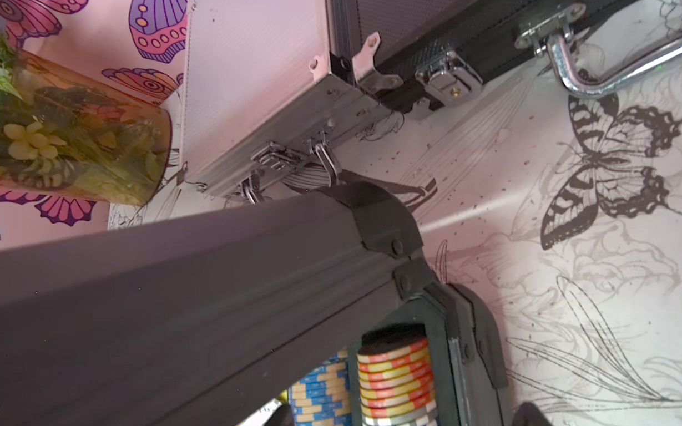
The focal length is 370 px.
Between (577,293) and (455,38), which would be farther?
(455,38)

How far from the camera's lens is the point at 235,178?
360mm

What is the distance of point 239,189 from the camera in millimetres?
379

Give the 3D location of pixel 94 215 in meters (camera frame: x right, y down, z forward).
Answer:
(-0.455, 0.005, 0.798)

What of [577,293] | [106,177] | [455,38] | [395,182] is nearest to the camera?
[577,293]

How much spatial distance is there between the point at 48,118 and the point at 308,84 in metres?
0.394

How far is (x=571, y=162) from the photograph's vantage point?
7.06 inches

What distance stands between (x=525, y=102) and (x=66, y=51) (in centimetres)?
63.6

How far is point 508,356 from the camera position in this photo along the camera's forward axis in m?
0.187

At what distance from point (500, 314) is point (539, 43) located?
0.135 m

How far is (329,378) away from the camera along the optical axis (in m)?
0.197

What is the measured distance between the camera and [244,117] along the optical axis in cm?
30.8

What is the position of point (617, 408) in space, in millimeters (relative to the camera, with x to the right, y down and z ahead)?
(123, 82, 148)

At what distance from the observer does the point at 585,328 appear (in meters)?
0.162

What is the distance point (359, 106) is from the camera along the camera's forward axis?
0.876 feet

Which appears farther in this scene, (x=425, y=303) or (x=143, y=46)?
(x=143, y=46)

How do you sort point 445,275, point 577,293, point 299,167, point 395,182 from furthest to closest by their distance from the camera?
point 299,167
point 395,182
point 445,275
point 577,293

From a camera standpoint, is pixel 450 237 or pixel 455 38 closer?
pixel 455 38

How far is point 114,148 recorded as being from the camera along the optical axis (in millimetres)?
551

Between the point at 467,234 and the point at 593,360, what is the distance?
0.089 metres

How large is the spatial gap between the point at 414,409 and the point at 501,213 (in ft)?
0.360

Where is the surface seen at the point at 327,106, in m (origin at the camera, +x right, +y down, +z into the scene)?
(-0.008, -0.069, 0.267)

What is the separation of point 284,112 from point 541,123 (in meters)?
0.171
